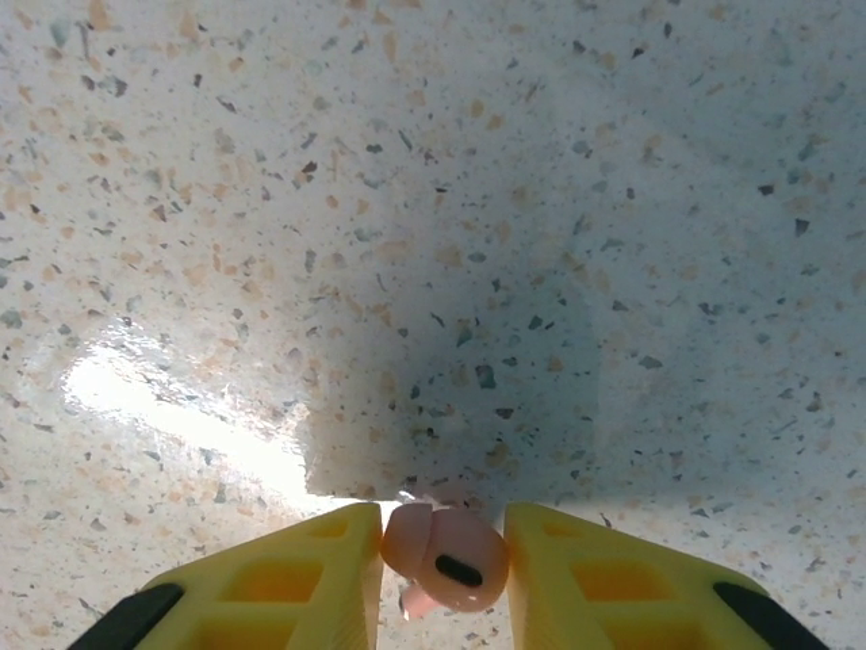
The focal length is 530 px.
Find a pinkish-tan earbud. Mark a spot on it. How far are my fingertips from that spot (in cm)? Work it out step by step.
Where the fingertips would meet: pixel (442, 527), depth: about 9.3 cm
Pinkish-tan earbud: pixel (452, 555), depth: about 8.3 cm
Forward = object depth - fingertip depth = 8.3 - 9.3 = -1.0 cm
Right of the fingertips: about 0.1 cm
Down from the fingertips: about 0.1 cm
Total distance = sqrt(forward^2 + right^2 + down^2) = sqrt((-1.0)^2 + 0.1^2 + 0.1^2) = 1.0 cm
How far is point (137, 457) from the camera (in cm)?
10.0
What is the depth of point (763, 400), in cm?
9.2
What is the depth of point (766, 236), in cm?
8.3
